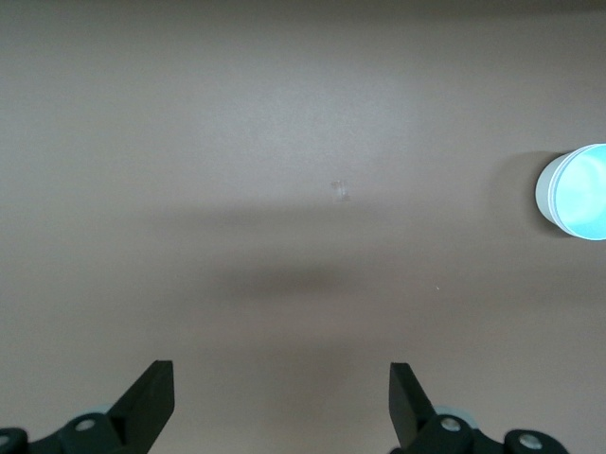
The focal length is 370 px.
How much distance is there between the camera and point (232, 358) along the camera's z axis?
0.542m

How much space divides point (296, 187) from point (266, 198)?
0.044 metres

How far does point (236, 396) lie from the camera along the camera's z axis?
55.4cm

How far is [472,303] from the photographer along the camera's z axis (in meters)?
0.535

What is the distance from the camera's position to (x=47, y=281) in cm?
51.4

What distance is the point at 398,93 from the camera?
480mm

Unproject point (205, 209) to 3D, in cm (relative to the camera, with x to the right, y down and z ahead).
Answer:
(-13.7, -3.0, 50.1)

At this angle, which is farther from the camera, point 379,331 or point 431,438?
point 379,331

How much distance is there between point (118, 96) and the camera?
1.549 feet

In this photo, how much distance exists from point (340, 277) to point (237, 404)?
0.253 m

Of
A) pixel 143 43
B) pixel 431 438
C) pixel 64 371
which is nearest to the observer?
pixel 431 438

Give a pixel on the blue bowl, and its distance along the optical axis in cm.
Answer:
[579,192], 49.6 cm

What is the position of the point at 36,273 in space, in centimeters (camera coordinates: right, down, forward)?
(-37.9, 6.0, 51.2)

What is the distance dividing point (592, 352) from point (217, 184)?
61.2cm

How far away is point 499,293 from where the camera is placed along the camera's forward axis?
1.752ft

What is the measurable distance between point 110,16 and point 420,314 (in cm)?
57.5

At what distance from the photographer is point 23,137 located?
0.478 m
